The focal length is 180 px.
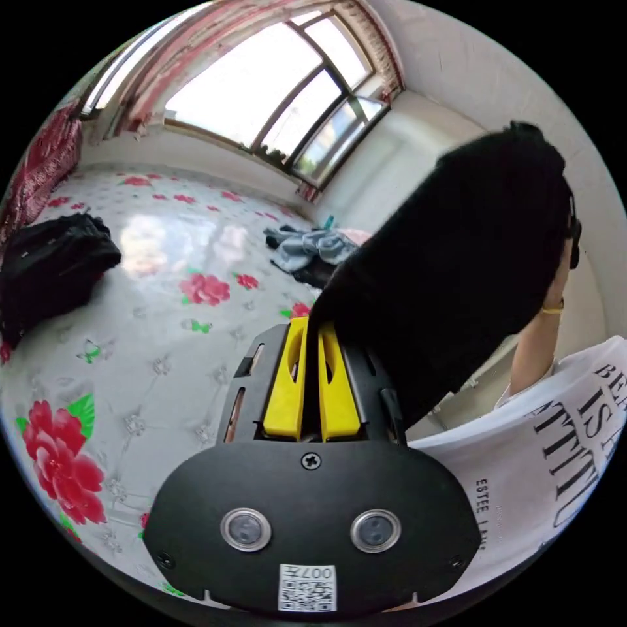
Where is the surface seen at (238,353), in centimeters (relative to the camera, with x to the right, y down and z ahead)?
(-17.2, 7.6, 38.5)

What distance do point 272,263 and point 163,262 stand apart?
1.490 feet

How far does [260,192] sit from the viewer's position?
164.6 cm

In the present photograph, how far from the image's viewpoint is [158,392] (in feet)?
0.74

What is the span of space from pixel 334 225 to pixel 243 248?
1716 mm

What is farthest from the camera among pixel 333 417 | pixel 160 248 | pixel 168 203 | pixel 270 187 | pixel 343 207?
pixel 343 207

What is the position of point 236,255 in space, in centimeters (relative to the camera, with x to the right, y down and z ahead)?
(-30.9, -24.9, 65.8)

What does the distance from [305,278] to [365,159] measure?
2.03m

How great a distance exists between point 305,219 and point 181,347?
2170mm

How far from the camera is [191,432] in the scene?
22.0 cm

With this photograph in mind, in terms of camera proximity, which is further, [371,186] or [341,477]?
[371,186]

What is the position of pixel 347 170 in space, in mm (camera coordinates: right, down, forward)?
(403, -1827, 1815)

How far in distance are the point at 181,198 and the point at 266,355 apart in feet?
3.93

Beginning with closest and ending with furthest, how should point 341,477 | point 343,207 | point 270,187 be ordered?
1. point 341,477
2. point 270,187
3. point 343,207

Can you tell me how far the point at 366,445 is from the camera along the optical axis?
50mm

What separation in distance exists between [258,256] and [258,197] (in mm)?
1368

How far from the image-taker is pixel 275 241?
884 millimetres

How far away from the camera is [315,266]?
891 mm

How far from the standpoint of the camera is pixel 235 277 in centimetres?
56.4

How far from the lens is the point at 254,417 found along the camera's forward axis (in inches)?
2.45

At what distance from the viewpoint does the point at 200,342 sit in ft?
1.12

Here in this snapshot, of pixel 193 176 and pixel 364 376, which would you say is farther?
pixel 193 176
